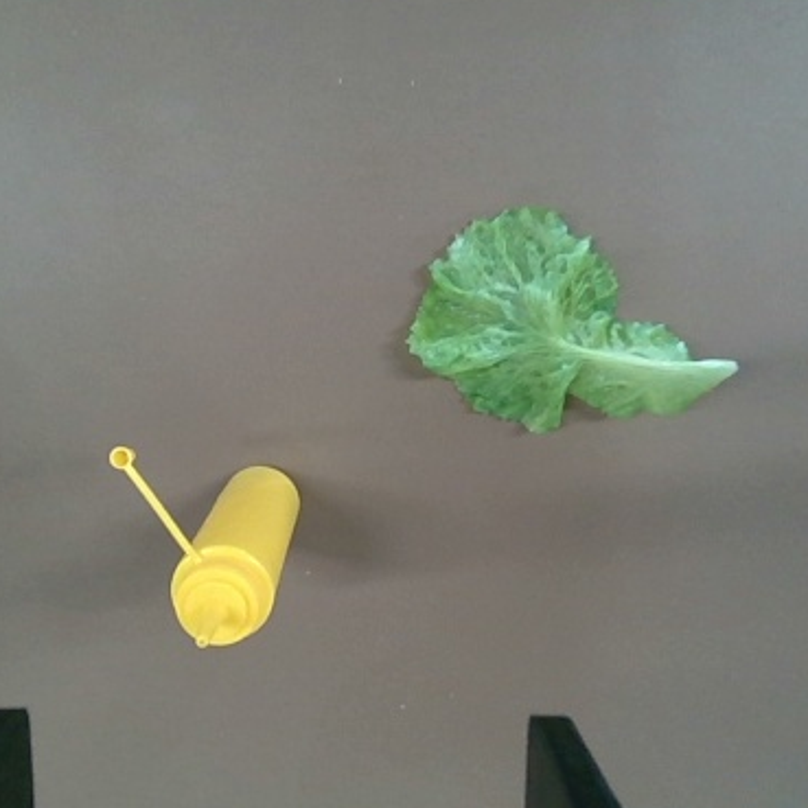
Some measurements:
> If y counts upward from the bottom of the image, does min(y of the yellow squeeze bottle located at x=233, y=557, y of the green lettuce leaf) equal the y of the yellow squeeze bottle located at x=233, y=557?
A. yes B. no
A
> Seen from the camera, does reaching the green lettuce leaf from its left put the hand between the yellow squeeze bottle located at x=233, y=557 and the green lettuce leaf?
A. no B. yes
B
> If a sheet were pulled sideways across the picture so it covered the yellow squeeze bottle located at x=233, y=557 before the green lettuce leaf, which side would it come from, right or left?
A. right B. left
B
